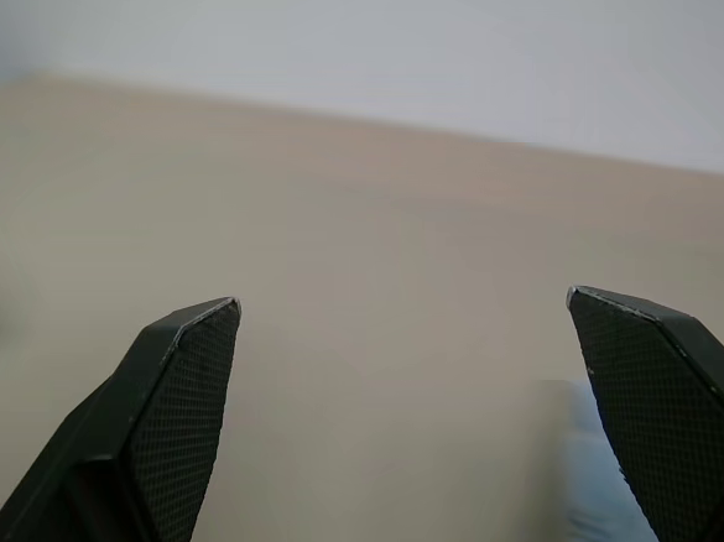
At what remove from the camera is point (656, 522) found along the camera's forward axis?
0.072 metres

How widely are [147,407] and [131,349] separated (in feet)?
0.038

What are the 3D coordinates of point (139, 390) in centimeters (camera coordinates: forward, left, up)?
(6.3, 2.9, -1.6)

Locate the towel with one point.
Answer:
(582, 515)

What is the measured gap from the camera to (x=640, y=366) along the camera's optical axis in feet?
0.254

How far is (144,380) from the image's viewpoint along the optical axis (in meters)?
0.065

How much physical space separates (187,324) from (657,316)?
2.92 inches

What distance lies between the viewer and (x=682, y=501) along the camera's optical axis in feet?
0.221

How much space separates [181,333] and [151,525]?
0.026 meters

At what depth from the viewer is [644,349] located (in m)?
0.076

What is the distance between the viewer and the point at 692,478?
6.6 cm

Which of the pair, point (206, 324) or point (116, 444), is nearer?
point (116, 444)

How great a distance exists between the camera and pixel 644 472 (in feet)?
0.249

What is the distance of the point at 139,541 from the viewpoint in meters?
0.063

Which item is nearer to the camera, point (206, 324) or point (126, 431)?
point (126, 431)

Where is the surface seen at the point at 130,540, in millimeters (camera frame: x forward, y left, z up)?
(62, 30, -35)
